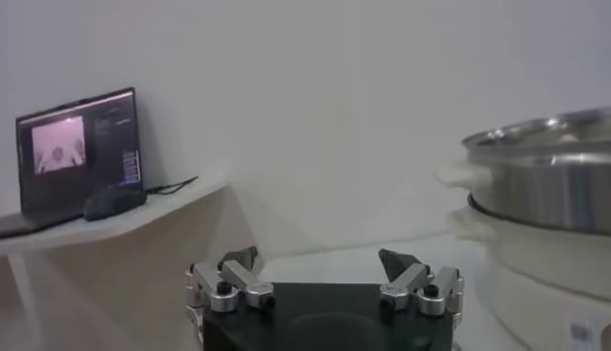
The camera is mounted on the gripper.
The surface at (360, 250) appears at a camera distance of 67.8 cm.
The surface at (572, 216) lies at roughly 24.6 cm from the camera.
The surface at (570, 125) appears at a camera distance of 40.4 cm.
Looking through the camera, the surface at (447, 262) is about 54.3 cm away.
